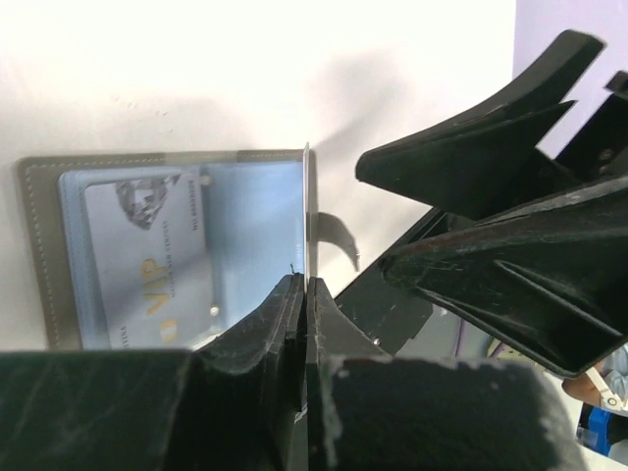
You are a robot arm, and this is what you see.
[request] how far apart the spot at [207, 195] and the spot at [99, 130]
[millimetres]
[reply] Just about 56 millimetres.
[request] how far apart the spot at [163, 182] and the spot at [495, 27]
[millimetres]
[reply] Just about 494 millimetres.
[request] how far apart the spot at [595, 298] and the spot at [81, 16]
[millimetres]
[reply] Just about 219 millimetres.
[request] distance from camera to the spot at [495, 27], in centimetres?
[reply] Somewhere near 48.5 centimetres.
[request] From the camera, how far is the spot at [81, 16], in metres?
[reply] Roughly 0.147 metres from the viewpoint.
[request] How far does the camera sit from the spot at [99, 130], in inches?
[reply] It's about 6.2 inches away.
